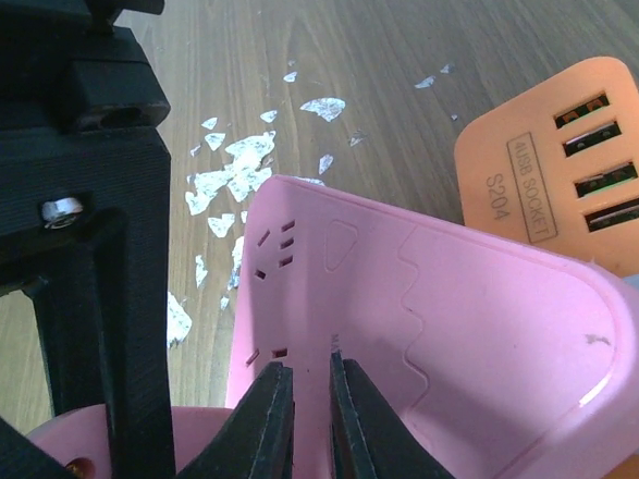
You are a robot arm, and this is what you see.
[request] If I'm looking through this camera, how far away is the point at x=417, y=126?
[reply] 7.3in
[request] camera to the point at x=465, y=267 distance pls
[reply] 3.3in
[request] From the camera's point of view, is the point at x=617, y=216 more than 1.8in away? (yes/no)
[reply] yes
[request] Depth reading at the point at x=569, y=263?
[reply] 2.7in
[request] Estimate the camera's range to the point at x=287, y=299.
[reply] 5.2in
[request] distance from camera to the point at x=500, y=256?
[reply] 3.1in
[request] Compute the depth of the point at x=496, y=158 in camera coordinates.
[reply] 4.8in
